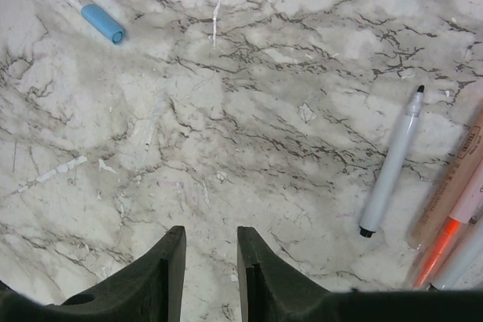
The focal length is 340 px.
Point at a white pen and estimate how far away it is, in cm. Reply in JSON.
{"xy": [406, 129], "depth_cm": 18.0}
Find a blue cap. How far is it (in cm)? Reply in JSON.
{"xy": [95, 15], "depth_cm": 22.9}
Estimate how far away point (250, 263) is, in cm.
10.0
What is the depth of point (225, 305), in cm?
25.1
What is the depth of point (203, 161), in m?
0.232
